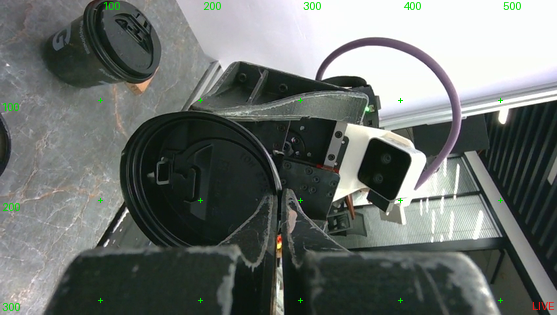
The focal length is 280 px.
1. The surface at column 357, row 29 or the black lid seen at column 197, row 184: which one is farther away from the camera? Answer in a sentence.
Between the black lid seen at column 197, row 184 and the surface at column 357, row 29, the one that lies farther from the camera is the surface at column 357, row 29.
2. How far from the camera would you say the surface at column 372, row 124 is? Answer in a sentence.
From the viewpoint of this photo, the surface at column 372, row 124 is 28.9 cm away.
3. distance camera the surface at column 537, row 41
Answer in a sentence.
The distance between the lens and the surface at column 537, row 41 is 61.2 cm.
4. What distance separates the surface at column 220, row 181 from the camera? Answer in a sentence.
From where the picture was taken, the surface at column 220, row 181 is about 16.2 cm away.
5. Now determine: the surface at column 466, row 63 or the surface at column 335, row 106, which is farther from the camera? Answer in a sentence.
Of the surface at column 466, row 63 and the surface at column 335, row 106, the more distant from the viewpoint is the surface at column 466, row 63.
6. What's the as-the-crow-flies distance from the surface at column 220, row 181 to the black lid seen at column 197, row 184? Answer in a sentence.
The vector from the surface at column 220, row 181 to the black lid seen at column 197, row 184 has a length of 1.5 cm.
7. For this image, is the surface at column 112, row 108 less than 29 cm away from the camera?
nope
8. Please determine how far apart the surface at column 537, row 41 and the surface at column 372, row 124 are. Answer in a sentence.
The estimated distance from the surface at column 372, row 124 to the surface at column 537, row 41 is 60.6 cm.
